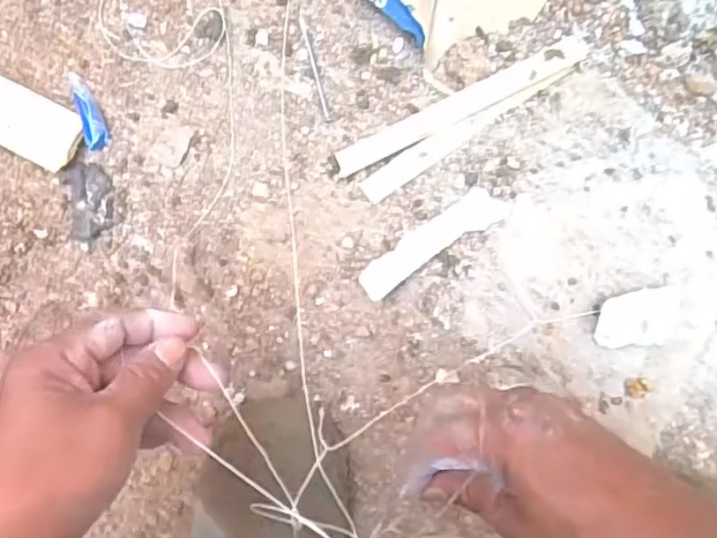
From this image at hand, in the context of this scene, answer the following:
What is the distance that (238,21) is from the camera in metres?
0.455

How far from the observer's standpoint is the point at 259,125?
45.4cm

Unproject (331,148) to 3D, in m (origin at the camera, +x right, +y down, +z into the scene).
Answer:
(-0.018, -0.081, 0.452)

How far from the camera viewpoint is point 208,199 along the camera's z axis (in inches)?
18.05

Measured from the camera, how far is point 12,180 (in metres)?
0.472

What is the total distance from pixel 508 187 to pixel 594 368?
0.435 ft

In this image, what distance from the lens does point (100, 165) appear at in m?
0.458

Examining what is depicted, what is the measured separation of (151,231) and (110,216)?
0.096 feet

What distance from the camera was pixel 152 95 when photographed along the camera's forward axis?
1.509 ft

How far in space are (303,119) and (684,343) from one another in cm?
29.4

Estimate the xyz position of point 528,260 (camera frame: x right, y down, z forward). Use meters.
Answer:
(0.111, -0.005, 0.435)

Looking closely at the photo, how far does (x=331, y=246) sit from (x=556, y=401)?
19.0 centimetres

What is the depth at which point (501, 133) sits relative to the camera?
0.447 m

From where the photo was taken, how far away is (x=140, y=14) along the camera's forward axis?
18.05 inches

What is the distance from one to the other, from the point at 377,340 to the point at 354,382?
33mm

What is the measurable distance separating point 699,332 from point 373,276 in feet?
0.725

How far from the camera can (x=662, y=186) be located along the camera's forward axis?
1.412 feet

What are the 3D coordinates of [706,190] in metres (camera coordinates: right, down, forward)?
(0.232, -0.053, 0.442)
